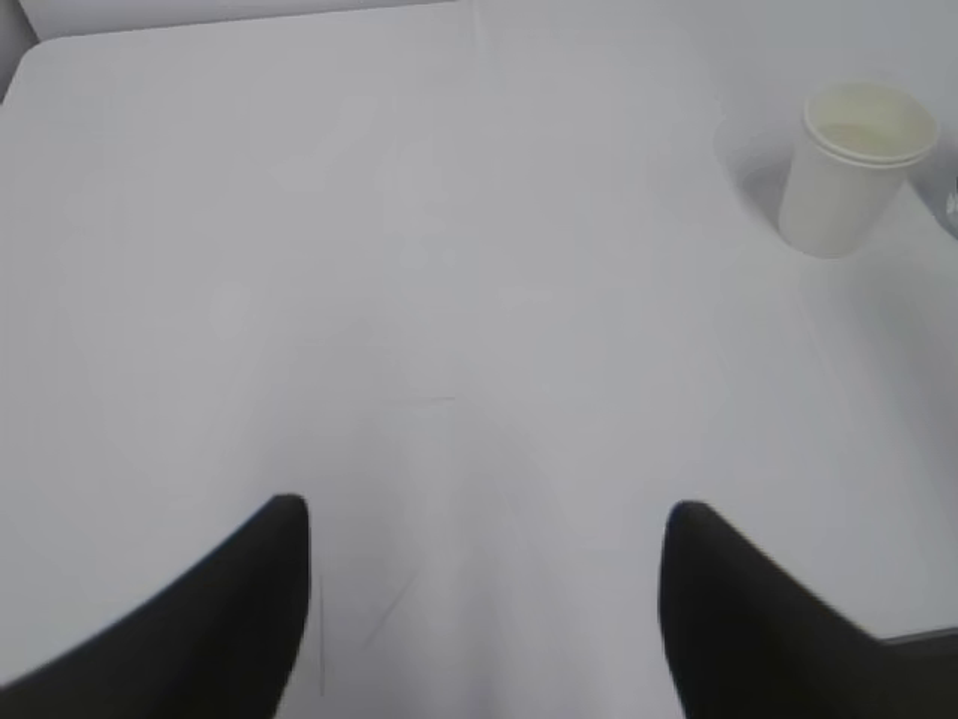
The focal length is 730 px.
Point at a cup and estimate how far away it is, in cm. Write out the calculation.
Pixel: (853, 165)
Opposite edges: (801, 132), (891, 202)
Size in the image = √((891 − 801)² + (202 − 132)²) = 114 px
Physical size ≈ 6.6 cm
Distance = focal length × physical size / size in the image = 730 × 6.6 / 114 = 42.3 cm
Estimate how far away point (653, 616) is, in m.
0.329
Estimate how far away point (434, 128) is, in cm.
54.8
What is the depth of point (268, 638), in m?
0.099
